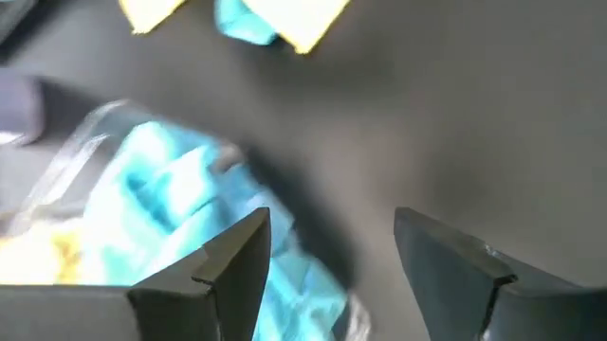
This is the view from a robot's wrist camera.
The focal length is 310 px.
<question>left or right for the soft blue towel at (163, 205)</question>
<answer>Left</answer>
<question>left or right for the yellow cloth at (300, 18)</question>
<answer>Left</answer>
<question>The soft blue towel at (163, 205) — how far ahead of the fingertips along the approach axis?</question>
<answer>8.5 cm</answer>
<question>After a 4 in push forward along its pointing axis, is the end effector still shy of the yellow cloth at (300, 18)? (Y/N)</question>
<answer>Y</answer>
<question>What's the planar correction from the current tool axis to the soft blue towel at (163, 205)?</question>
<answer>Left: 10.4 cm, down: 3.3 cm</answer>
